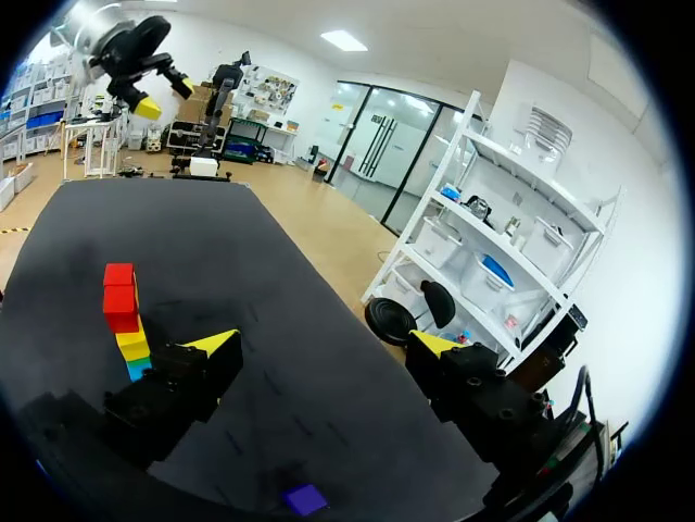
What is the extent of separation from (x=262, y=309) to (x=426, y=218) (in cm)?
130.5

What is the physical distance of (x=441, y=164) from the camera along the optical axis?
1259 millimetres

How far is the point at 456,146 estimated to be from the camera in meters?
1.162

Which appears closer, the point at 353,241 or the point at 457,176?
the point at 457,176

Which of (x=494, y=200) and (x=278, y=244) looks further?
(x=494, y=200)

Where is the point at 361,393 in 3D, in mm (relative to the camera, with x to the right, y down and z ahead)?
(44, 206, 288)

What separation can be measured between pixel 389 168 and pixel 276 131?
223.4 centimetres

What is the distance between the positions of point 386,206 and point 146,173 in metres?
3.622

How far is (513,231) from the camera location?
3.452 feet

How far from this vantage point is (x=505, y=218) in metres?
1.342

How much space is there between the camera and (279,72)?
3.102 m

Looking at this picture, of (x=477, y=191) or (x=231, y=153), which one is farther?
(x=231, y=153)

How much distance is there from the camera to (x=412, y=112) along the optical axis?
305.9 cm

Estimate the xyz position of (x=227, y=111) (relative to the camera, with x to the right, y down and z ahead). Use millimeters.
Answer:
(-1554, -2120, 2731)

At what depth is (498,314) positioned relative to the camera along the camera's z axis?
1184 mm

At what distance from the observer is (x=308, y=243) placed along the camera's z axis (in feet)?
7.365

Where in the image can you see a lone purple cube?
(305, 499)

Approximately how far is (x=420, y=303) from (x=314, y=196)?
2570mm
